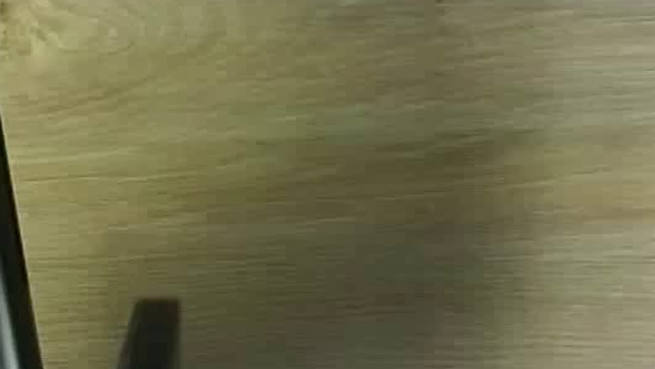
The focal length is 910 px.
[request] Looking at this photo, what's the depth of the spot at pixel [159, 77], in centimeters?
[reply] 31.3 centimeters
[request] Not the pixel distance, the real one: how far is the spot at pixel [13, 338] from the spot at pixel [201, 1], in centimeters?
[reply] 15.1 centimeters
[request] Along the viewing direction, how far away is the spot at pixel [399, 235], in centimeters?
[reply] 33.3 centimeters
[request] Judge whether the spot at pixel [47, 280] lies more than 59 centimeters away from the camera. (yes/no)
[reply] no
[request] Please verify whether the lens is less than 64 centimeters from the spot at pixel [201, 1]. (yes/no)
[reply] yes
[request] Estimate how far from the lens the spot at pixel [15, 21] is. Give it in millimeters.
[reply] 306 millimeters
